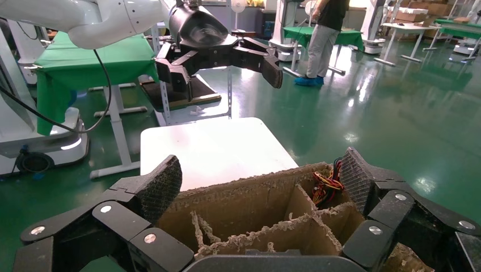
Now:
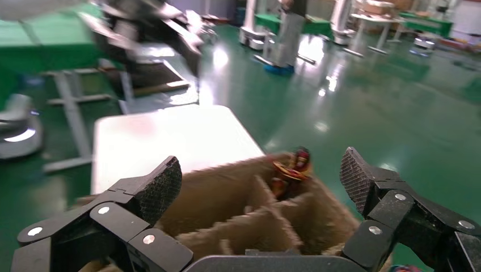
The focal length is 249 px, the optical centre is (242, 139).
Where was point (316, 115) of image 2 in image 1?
[346, 126]
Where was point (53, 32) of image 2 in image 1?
[104, 52]
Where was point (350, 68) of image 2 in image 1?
[381, 77]
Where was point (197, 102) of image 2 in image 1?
[229, 114]
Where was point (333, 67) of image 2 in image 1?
[363, 77]
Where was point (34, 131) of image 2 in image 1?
[80, 140]
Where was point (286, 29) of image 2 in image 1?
[316, 41]
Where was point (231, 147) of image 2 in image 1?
[265, 157]
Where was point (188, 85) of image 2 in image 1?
[220, 98]
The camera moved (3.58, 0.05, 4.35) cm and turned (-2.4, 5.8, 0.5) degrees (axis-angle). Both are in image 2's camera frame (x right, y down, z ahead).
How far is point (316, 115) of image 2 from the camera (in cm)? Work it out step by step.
Same point in image 1: (346, 126)
Lens distortion: small
Without the rotation = (346, 126) rotated by (2.4, -5.8, -0.5) degrees = (318, 115)
Shift in x = 318 - 316 = 2 px, too small to triangulate
Depth ~ 269.7 cm
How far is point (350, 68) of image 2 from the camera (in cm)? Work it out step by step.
Same point in image 1: (381, 77)
Lens distortion: small
Without the rotation = (381, 77) rotated by (2.4, -5.8, -0.5) degrees = (350, 68)
Shift in x = 350 - 350 = 0 px, too small to triangulate
Depth ~ 421.8 cm
